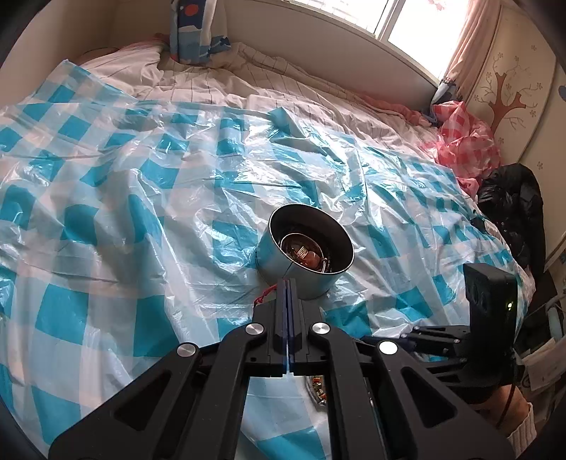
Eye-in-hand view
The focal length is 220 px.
range to the round metal tin near (311, 253) (metres) = 0.246
the striped quilt near (283, 81) camera distance (metres) = 0.733
the blue-checked plastic sheet near (141, 212) camera distance (metres) = 0.184
